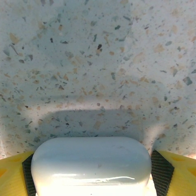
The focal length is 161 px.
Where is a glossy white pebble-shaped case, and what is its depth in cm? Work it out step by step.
Position in the image: (90, 163)
Endpoints: (31, 166), (151, 166)
Size in the image = 151 - 31 = 120 px
True size ~ 5.7 cm
Distance from the camera = focal length * true size / size in the image = 161 * 5.7 / 120 = 7.6 cm
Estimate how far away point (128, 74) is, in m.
0.074
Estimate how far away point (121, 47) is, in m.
0.069
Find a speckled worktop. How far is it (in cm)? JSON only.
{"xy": [92, 61], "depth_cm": 7.2}
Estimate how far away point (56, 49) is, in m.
0.069
